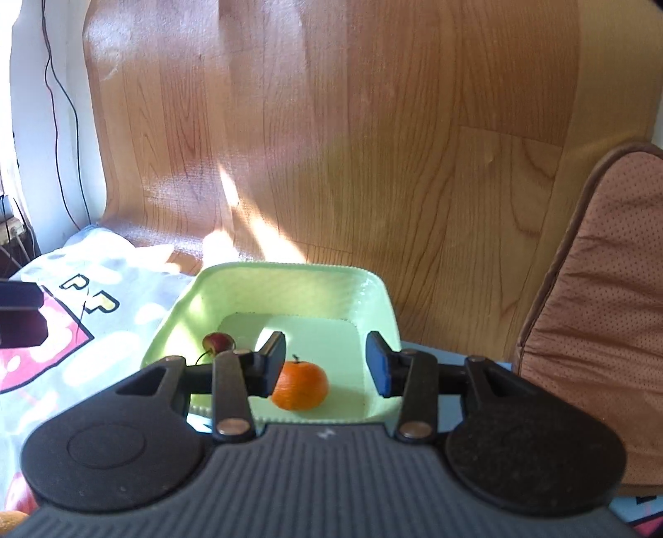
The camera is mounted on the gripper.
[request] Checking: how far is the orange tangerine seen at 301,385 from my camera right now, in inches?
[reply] around 7.1 in
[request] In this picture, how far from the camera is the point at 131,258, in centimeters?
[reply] around 39.0 cm
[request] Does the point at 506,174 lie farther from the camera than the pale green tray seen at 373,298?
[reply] no
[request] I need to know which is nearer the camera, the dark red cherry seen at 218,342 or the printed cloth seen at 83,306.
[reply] the dark red cherry
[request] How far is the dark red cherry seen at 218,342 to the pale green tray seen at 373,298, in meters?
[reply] around 0.141 m
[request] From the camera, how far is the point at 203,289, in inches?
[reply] around 10.9 in
